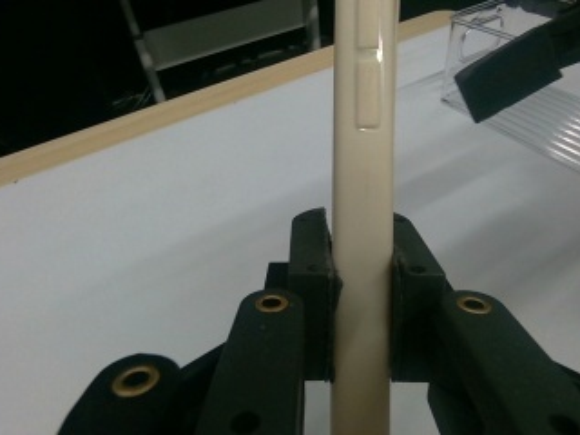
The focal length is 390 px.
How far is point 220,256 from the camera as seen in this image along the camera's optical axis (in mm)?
258

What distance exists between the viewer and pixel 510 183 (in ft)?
0.88

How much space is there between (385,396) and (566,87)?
386 mm

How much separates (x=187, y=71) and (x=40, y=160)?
60.30 inches

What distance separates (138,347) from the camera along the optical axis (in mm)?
220

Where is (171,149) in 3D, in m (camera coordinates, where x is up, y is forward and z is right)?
(0.060, 0.354, -0.104)

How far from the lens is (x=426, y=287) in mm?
74

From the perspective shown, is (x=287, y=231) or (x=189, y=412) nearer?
(x=189, y=412)

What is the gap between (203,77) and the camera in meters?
1.84

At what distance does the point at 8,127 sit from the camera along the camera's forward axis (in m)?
1.33

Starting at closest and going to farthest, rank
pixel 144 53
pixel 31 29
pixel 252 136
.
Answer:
1. pixel 252 136
2. pixel 31 29
3. pixel 144 53

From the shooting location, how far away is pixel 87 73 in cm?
130.4

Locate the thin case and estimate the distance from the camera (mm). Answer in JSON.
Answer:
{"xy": [365, 136], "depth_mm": 78}

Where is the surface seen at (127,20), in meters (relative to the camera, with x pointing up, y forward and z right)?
(0.719, 1.467, -0.591)

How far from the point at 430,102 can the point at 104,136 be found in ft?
1.04

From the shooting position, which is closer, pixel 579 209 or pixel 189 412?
pixel 189 412

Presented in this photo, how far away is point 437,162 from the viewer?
0.29m

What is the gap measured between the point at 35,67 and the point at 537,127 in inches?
55.61
